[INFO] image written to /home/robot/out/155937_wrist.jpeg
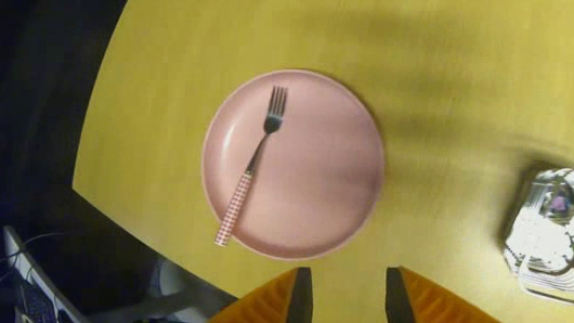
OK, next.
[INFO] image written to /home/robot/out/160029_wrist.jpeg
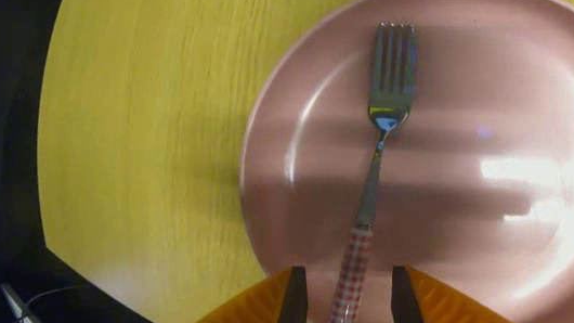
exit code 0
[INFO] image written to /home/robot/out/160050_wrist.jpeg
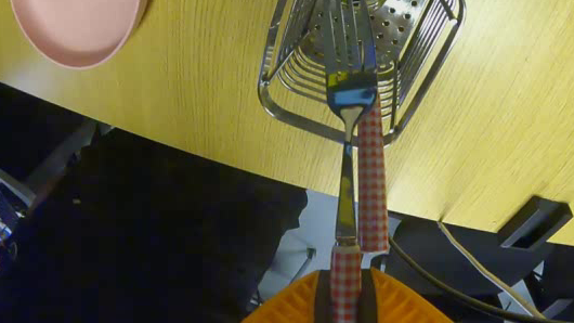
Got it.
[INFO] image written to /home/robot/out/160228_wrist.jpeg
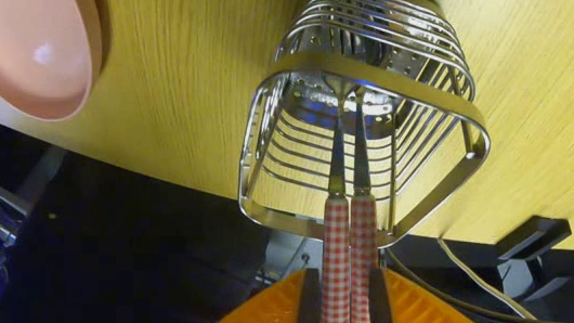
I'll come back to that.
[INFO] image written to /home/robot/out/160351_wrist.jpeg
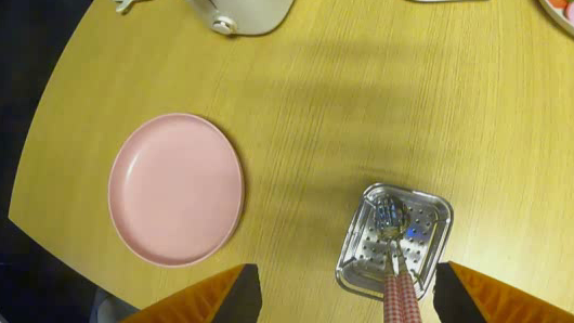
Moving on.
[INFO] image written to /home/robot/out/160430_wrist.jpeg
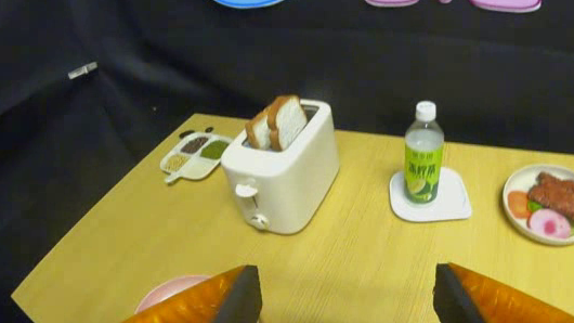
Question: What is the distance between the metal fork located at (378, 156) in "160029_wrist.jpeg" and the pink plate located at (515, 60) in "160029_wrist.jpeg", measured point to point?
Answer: approximately 8.8 cm

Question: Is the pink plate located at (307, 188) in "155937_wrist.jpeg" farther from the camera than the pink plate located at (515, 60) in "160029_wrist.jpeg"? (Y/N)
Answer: Y

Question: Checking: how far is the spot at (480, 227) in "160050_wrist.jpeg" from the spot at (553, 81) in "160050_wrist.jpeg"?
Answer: approximately 19.8 cm

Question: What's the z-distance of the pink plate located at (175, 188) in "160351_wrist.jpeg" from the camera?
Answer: approximately 43.8 cm

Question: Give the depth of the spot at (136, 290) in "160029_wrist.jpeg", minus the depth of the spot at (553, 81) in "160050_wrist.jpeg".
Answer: 8.1 cm

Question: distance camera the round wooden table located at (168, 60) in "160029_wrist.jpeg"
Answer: approximately 24.5 cm

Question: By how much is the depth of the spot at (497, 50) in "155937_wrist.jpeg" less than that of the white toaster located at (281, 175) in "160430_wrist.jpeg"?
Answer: 24.3 cm

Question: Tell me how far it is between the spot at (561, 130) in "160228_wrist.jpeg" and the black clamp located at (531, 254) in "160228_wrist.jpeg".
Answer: approximately 20.0 cm

